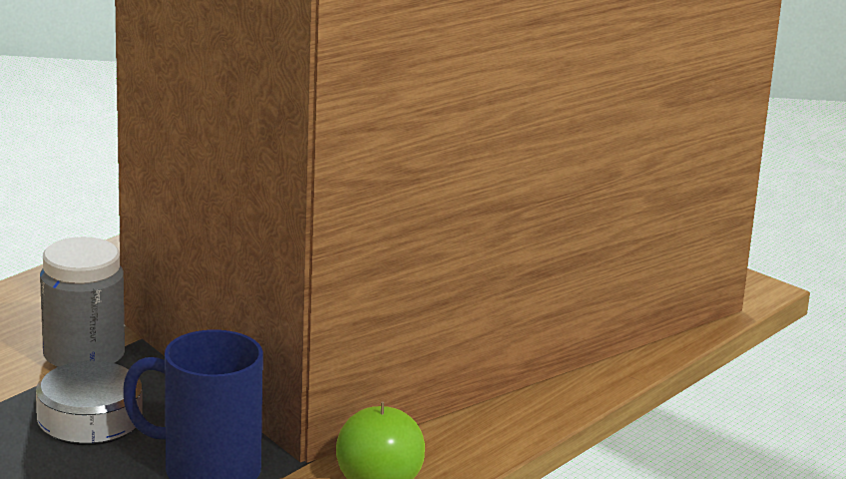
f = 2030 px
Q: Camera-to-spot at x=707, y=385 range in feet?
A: 10.2
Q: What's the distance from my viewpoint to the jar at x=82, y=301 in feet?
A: 5.6
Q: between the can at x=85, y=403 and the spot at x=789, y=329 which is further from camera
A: spot at x=789, y=329
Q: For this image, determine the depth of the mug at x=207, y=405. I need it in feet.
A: 5.1
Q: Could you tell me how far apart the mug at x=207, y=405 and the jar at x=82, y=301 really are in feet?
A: 0.7
